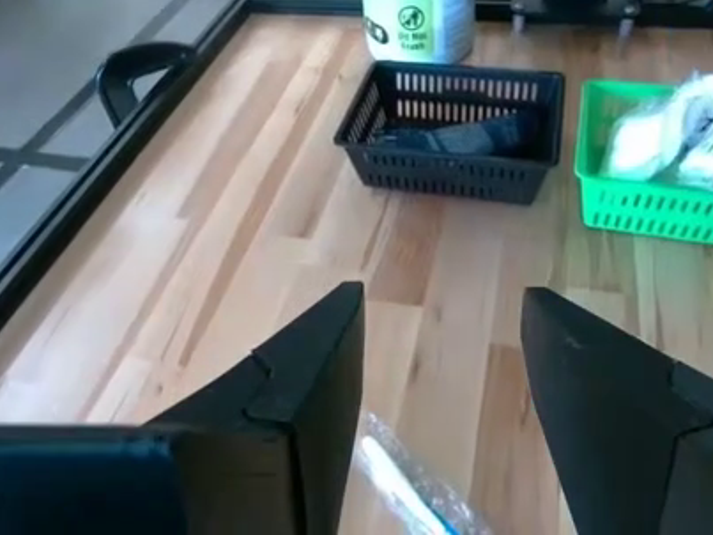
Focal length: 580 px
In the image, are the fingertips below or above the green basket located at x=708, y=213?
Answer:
below
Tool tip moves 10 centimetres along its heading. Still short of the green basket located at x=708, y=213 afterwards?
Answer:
yes
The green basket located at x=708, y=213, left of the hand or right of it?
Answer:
right
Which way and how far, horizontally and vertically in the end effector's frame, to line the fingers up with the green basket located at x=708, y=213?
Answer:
right 18.7 centimetres, then down 6.2 centimetres
